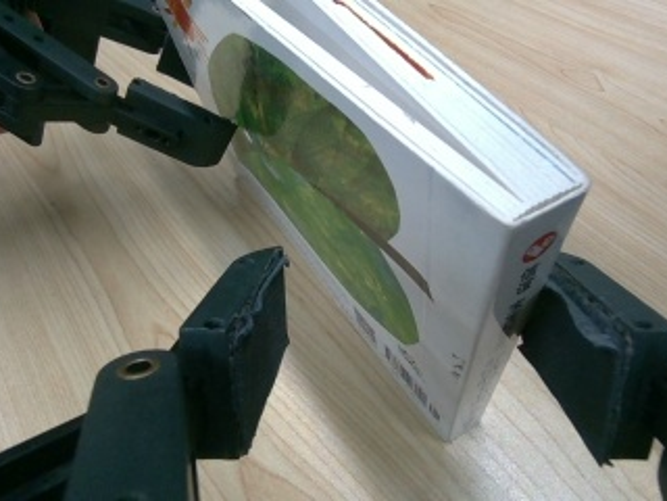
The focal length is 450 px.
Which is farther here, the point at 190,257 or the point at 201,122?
the point at 190,257

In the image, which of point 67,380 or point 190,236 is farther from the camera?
point 190,236

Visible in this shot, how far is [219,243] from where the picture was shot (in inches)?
9.15

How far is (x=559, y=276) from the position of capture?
8.4 cm

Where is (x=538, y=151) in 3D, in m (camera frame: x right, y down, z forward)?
(0.030, -0.014, 0.064)

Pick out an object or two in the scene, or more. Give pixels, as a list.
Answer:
- book (365,178)

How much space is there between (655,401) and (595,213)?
17.2 centimetres

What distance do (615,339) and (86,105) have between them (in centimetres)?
17.6

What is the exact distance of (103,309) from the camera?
0.217 m

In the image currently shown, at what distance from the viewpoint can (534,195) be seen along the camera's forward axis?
0.060 m

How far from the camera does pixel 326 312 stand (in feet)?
0.661

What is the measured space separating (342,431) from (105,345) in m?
0.112

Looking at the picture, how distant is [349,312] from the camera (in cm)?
18.9

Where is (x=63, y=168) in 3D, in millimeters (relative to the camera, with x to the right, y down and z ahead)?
(-161, -49, 282)

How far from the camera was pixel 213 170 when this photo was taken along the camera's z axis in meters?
0.264

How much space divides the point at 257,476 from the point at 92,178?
0.199m

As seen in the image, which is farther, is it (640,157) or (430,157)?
(640,157)

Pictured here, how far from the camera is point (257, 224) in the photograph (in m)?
0.237
